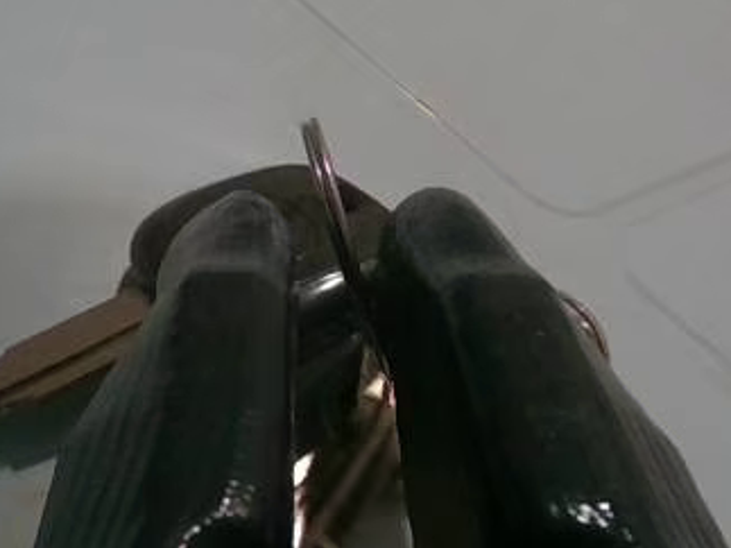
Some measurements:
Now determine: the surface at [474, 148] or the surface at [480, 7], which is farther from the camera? surface at [480, 7]
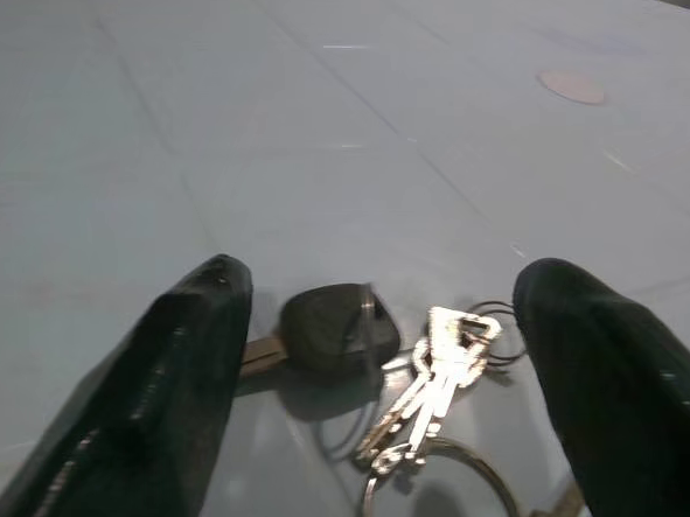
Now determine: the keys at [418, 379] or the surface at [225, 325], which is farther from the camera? keys at [418, 379]
